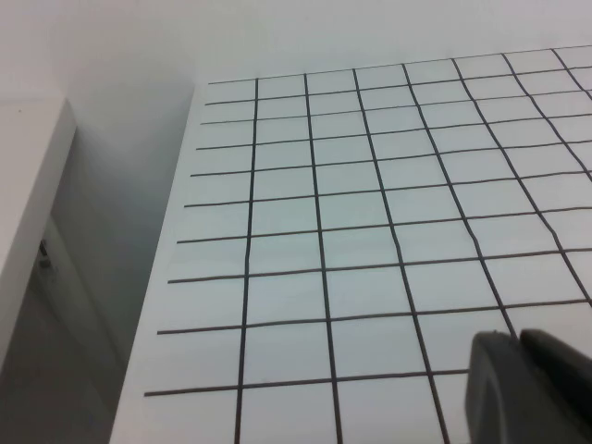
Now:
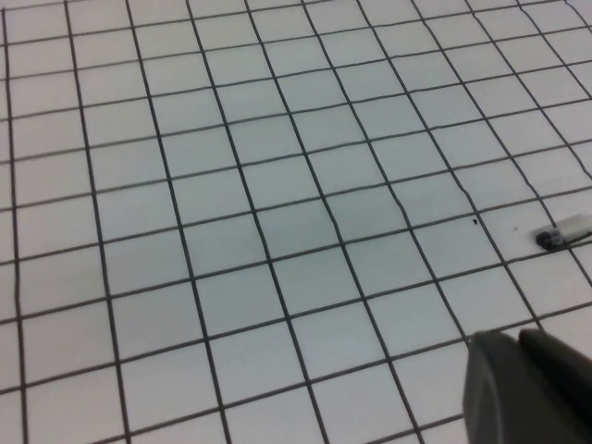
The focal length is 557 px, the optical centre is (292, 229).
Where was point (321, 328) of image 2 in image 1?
hidden
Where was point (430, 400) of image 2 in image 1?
out of view
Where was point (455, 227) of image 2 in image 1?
out of view
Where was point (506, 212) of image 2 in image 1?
out of view
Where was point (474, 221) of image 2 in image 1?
out of view
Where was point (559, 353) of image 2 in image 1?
on the gripper
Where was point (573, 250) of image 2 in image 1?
out of view
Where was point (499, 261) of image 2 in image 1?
out of view
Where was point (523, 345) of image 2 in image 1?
on the gripper
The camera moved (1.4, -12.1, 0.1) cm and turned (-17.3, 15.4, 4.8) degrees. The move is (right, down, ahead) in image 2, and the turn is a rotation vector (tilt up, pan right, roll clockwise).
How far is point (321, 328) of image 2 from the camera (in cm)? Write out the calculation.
Same point in image 1: hidden, so can't triangulate
Depth ≈ 40.9 cm
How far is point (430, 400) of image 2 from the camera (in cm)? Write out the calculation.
Same point in image 1: out of view, so can't triangulate
Depth ≈ 38.7 cm
